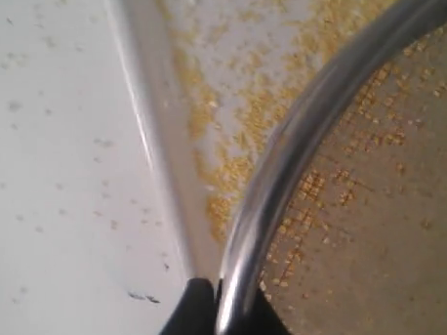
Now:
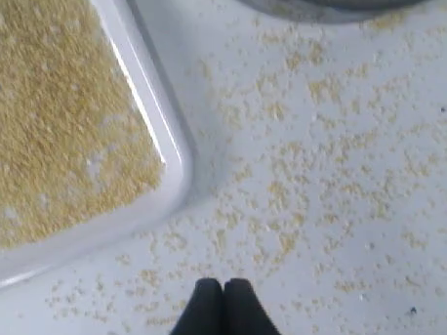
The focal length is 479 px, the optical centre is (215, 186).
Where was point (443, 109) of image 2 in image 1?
out of view
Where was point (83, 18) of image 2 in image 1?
out of view
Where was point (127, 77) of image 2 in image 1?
out of view
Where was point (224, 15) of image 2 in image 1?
out of view
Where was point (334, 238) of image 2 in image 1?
out of view
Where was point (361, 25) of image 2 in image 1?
out of view
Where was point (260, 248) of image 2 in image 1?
out of view
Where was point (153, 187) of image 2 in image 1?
out of view
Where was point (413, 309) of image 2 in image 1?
out of view
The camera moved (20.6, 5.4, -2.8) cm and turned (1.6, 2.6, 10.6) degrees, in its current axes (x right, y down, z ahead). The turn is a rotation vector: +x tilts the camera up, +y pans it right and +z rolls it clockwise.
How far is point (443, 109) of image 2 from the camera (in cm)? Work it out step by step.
In image 1: out of view, so can't triangulate
Depth by eye ≈ 28.3 cm
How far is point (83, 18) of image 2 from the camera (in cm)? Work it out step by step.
In image 1: out of view, so can't triangulate
Depth by eye ≈ 25.1 cm
